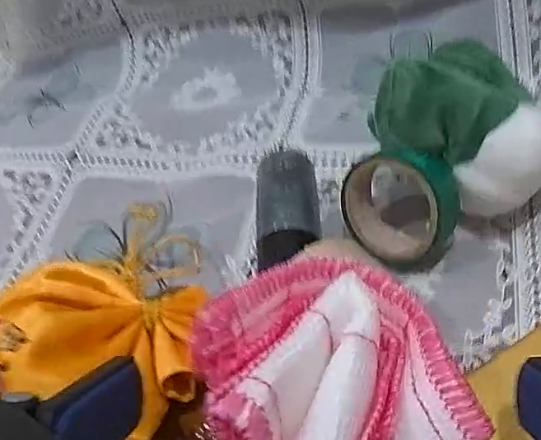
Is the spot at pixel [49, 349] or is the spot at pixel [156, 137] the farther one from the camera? spot at pixel [156, 137]
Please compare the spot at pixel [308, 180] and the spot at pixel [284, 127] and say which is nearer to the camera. spot at pixel [308, 180]
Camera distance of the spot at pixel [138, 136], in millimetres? 357
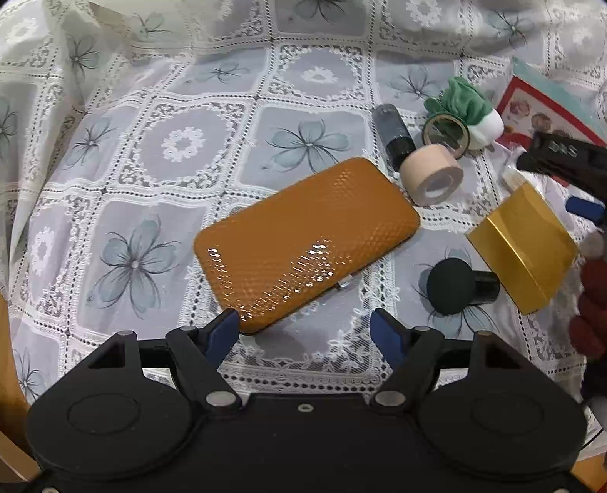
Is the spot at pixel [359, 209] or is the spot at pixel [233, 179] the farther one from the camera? spot at pixel [233, 179]
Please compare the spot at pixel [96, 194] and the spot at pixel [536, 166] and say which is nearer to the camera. spot at pixel [536, 166]
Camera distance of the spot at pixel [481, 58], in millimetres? 260
